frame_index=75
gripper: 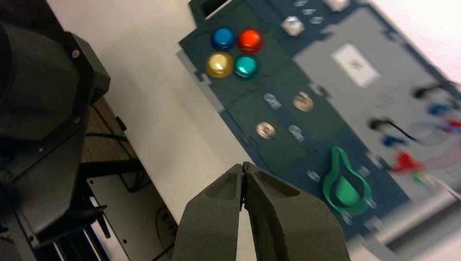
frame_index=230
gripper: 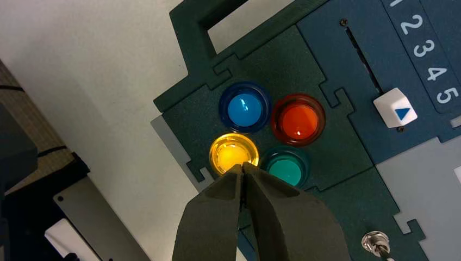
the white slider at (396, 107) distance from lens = 12.1 centimetres
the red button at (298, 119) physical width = 3.3 centimetres
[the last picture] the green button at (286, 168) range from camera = 14.4 centimetres
